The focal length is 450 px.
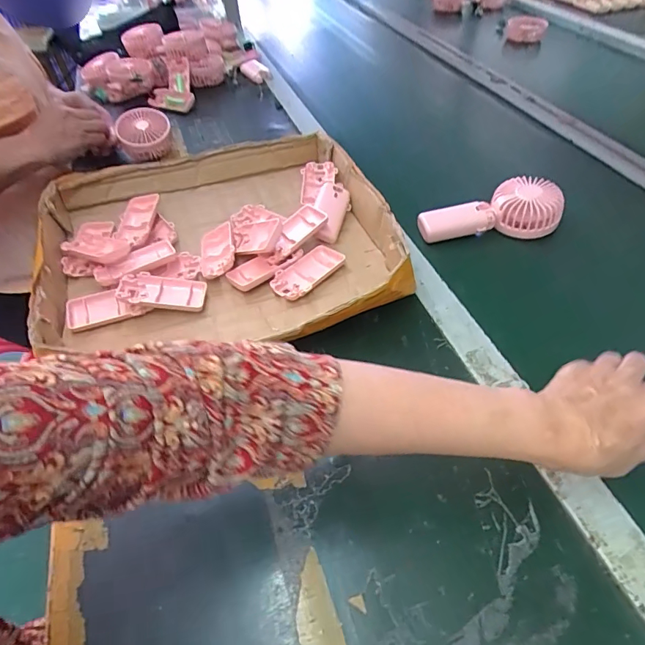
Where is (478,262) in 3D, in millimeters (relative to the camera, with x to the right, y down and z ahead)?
(217, -83, 624)

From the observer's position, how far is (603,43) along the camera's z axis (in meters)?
1.225

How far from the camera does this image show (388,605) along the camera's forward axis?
0.331 m

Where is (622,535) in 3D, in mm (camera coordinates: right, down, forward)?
(234, 166, 348)

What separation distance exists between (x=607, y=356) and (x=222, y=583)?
1.166 ft

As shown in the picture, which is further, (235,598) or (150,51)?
(150,51)

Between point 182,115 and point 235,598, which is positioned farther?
point 182,115

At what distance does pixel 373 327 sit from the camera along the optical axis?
0.515 meters

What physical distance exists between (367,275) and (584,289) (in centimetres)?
40.6

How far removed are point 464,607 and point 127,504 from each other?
251 millimetres

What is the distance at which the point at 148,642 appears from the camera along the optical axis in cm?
32.1

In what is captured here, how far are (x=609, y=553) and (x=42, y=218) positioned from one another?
0.698 meters

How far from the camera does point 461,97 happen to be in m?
1.419

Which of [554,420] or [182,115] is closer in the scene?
[554,420]

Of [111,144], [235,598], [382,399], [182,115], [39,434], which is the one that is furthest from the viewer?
[182,115]

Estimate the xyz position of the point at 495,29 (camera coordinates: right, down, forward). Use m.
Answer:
(0.528, -0.891, 1.360)

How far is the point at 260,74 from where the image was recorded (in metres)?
1.063

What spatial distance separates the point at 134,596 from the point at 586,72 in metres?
1.654

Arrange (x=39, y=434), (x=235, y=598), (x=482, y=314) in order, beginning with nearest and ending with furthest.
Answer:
1. (x=39, y=434)
2. (x=235, y=598)
3. (x=482, y=314)

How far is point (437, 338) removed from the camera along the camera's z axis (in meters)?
0.489

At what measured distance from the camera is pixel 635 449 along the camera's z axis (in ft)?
1.024

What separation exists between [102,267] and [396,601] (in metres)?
0.487

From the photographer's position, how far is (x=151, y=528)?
0.375 metres
